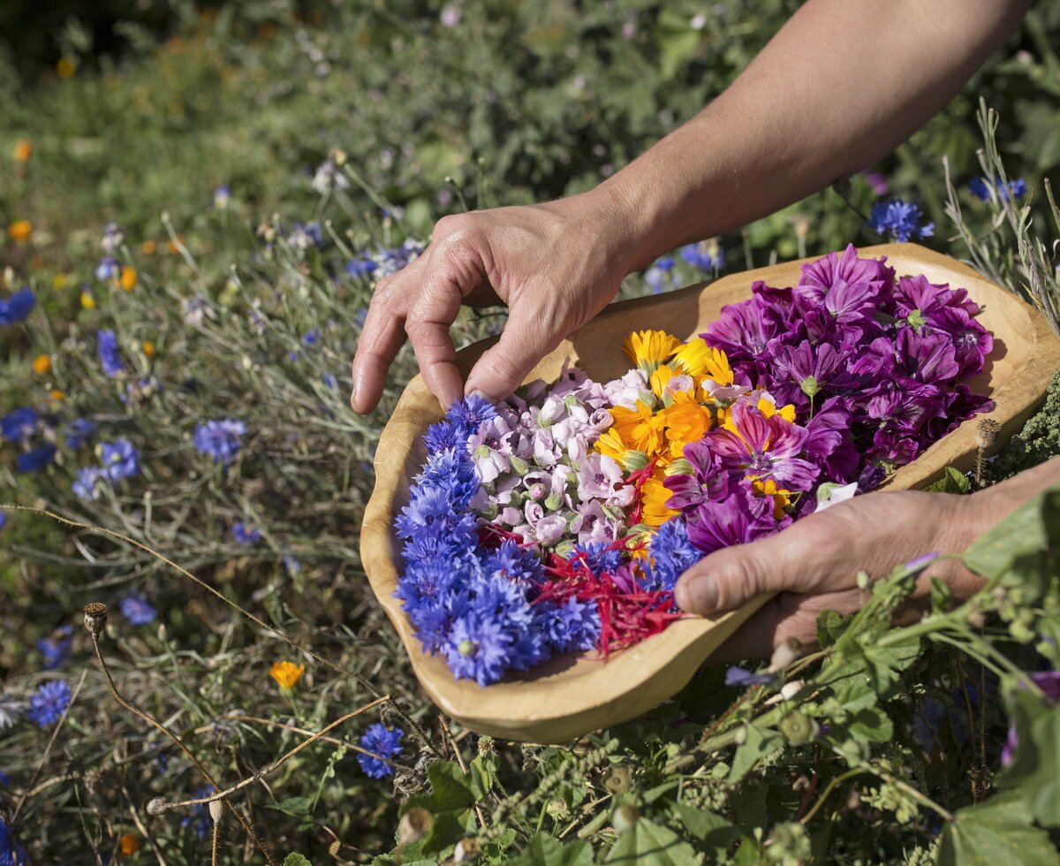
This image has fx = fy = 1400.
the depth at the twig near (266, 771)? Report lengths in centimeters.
Around 68.0 centimeters
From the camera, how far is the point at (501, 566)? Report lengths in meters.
Around 0.664 meters
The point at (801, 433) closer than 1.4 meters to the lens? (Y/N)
Y
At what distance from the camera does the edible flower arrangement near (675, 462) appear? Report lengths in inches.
Around 27.3 inches
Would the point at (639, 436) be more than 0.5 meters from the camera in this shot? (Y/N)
Y
